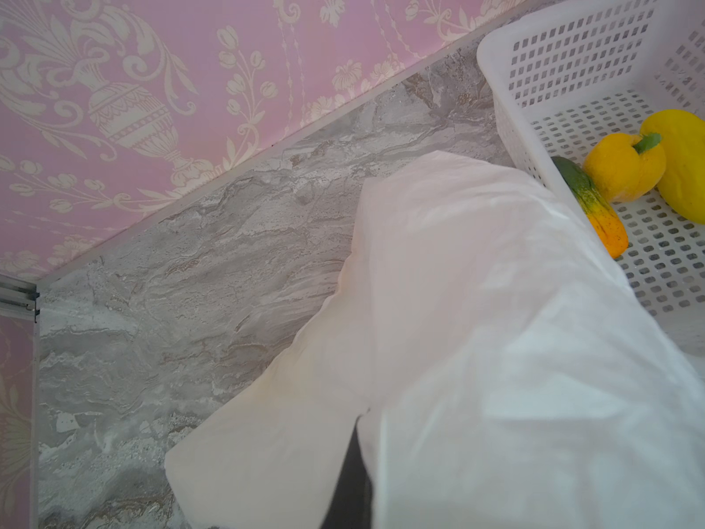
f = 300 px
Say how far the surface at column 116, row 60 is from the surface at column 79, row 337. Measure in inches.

The distance is about 13.1 inches.

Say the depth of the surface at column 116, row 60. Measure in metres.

Looks like 0.340 metres.

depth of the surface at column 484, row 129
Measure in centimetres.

Estimated at 39.4 centimetres.

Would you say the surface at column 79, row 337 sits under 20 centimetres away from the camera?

no

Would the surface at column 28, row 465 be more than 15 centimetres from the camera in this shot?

yes

